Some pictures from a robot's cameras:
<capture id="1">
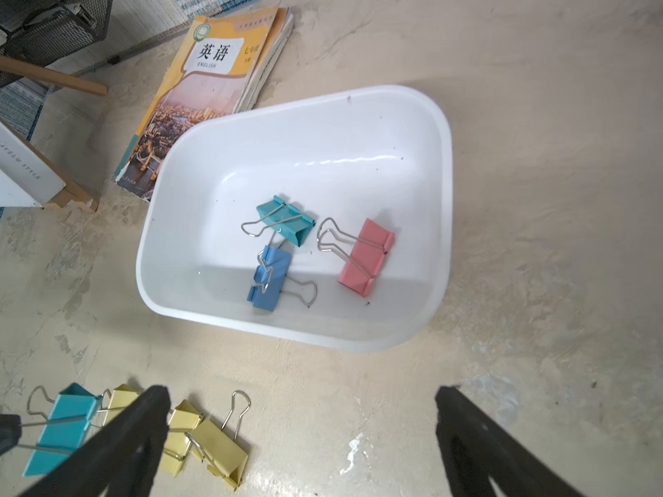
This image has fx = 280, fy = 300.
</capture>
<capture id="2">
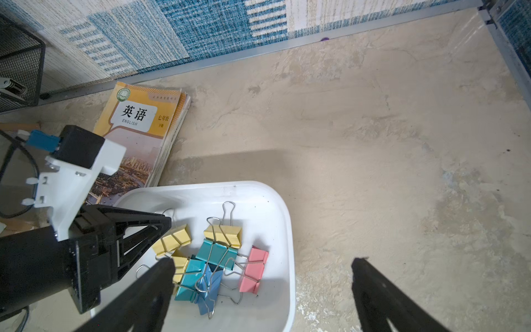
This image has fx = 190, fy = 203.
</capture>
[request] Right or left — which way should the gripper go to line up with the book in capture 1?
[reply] left
